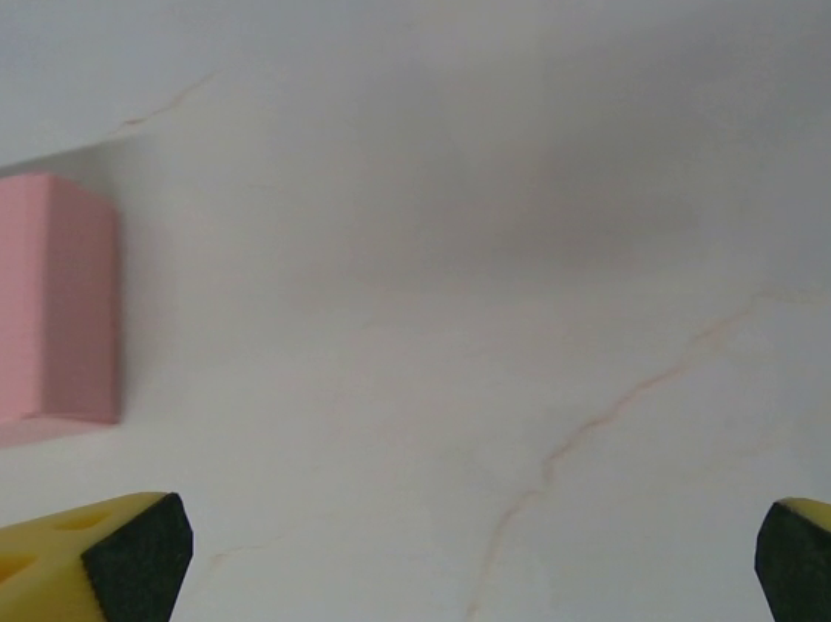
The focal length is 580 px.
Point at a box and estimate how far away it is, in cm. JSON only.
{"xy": [53, 294], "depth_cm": 23.4}
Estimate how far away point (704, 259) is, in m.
0.227
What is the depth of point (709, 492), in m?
0.210
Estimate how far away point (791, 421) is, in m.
0.210
